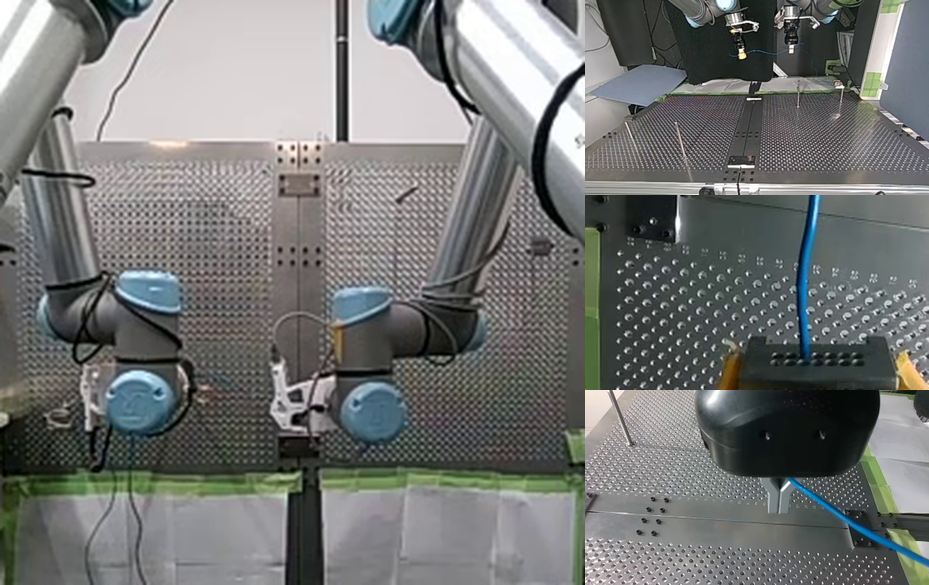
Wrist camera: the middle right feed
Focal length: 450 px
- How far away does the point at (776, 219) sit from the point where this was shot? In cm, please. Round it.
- About 46 cm.
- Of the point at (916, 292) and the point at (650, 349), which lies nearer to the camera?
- The point at (916, 292).
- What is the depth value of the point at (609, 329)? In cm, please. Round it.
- About 53 cm.
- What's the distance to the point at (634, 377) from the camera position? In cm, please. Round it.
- About 54 cm.
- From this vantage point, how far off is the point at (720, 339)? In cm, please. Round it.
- About 50 cm.
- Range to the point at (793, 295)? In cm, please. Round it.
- About 47 cm.
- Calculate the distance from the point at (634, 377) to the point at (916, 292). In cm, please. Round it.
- About 33 cm.
